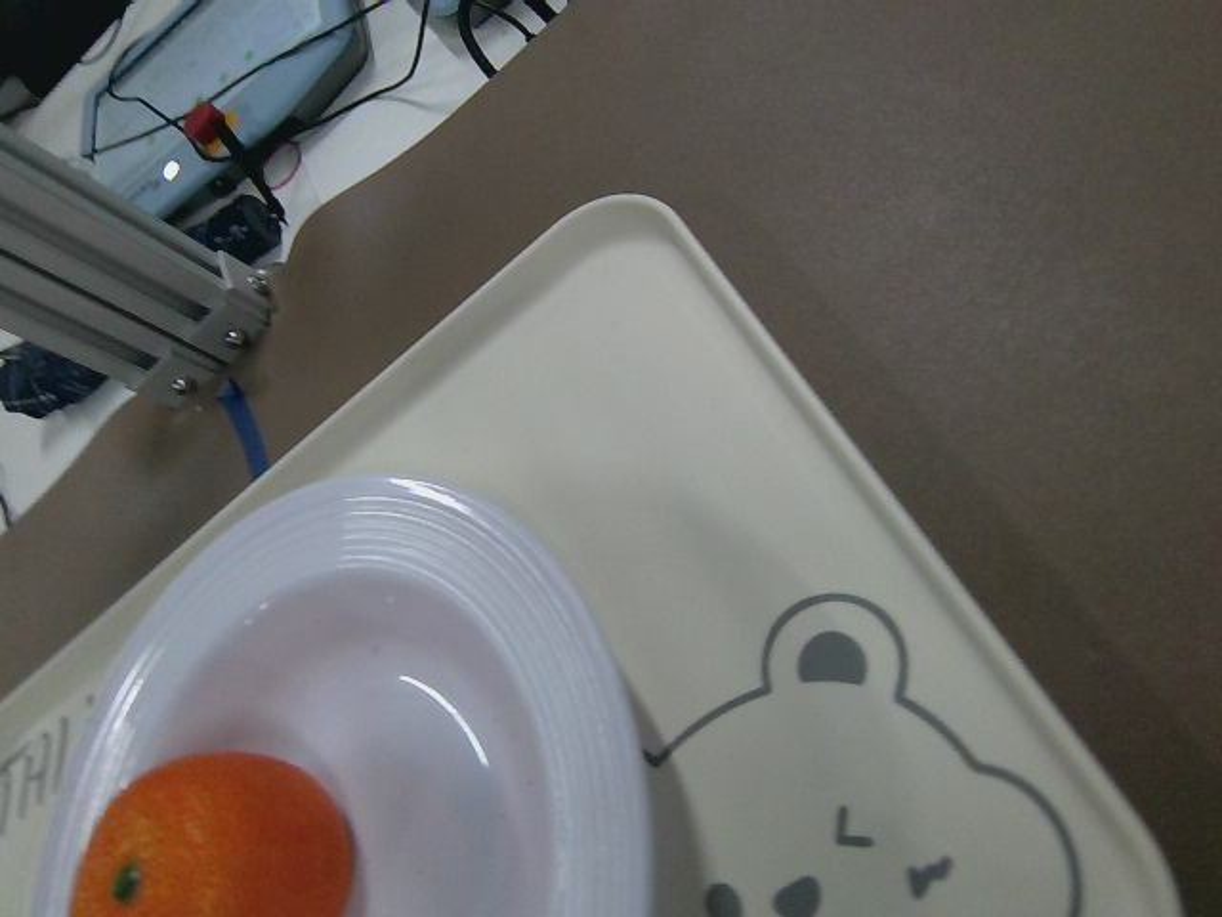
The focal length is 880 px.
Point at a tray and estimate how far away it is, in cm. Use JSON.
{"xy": [854, 753], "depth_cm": 20.7}
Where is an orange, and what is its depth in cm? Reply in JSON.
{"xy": [226, 831], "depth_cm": 22.1}
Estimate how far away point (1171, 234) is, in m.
0.212
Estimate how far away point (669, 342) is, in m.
0.276
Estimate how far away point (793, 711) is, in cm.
21.8
